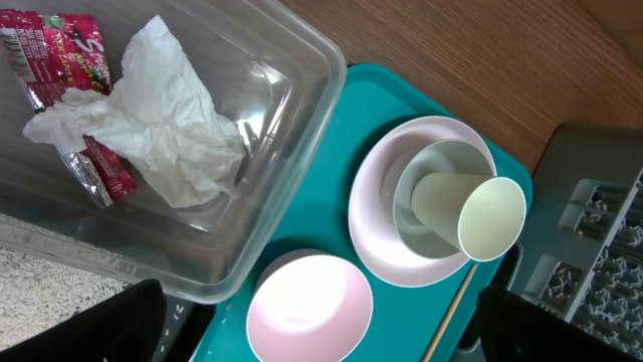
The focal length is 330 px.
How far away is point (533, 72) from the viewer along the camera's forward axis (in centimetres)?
39.4

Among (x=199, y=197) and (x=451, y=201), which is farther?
(x=451, y=201)

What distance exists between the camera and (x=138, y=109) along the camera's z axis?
0.763 feet

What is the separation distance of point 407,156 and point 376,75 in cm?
8.9

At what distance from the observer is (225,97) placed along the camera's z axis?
0.28 m

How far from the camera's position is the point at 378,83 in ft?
1.06

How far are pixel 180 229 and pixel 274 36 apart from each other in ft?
0.60

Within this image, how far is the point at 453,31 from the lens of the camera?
34.8 cm

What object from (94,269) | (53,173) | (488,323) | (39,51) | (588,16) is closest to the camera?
(488,323)

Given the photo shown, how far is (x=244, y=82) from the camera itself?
28.6cm

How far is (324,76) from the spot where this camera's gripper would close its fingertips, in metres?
0.16

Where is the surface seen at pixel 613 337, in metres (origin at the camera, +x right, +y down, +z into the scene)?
(0.315, 0.168, 0.351)

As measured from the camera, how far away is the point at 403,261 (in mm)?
368

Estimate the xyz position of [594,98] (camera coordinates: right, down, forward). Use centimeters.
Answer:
(36.7, -11.4, 43.6)

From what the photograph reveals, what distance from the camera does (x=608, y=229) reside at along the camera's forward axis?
0.33 m

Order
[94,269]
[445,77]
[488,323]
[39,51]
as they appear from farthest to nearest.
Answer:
[445,77] > [39,51] > [94,269] > [488,323]

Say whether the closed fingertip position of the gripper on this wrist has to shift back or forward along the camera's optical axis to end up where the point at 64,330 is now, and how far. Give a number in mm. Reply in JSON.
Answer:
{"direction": "back", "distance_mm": 32}

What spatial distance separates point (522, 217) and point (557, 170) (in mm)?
154

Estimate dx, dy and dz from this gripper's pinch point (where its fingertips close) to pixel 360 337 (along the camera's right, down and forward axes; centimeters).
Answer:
(3.7, 11.8, 22.3)

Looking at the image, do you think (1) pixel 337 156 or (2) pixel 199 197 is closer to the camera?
(2) pixel 199 197

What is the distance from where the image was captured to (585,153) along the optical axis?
14.94 inches

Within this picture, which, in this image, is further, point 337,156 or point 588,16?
point 588,16

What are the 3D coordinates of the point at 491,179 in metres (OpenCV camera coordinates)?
(0.144, -0.002, 0.277)

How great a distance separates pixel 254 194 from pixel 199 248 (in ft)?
0.23

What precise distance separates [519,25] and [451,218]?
25.8 centimetres

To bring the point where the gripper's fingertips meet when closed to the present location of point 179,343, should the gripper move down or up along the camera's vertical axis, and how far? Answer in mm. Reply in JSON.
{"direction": "down", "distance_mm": 116}

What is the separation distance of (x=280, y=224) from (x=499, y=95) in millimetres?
296
